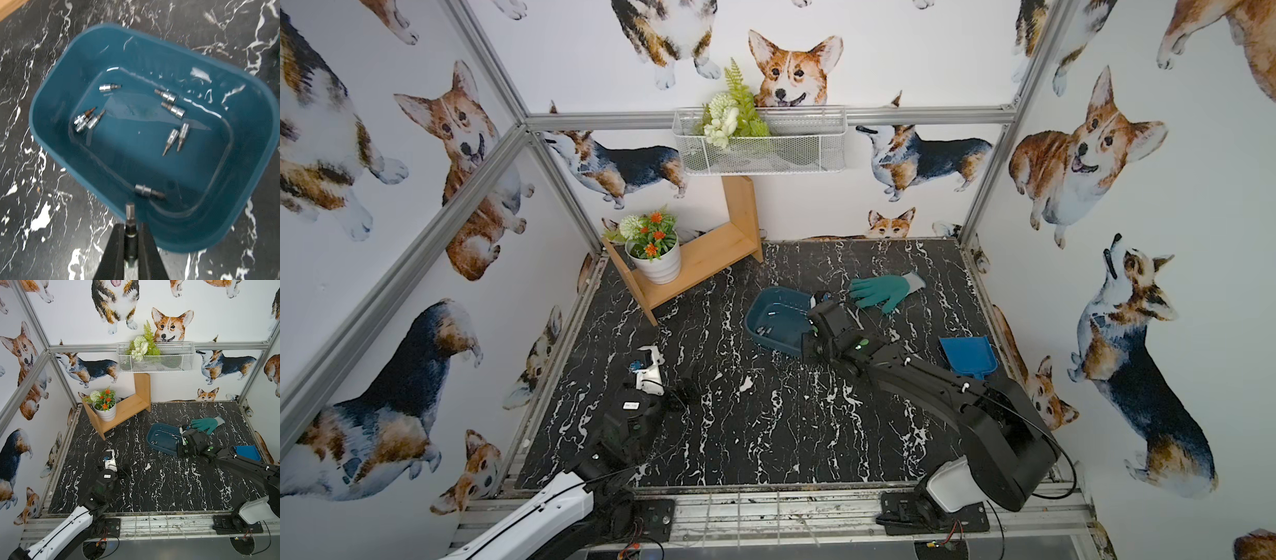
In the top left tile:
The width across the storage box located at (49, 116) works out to 16.7 centimeters.
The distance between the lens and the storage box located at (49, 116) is 21.8 centimeters.
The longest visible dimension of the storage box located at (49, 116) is 24.8 centimeters.
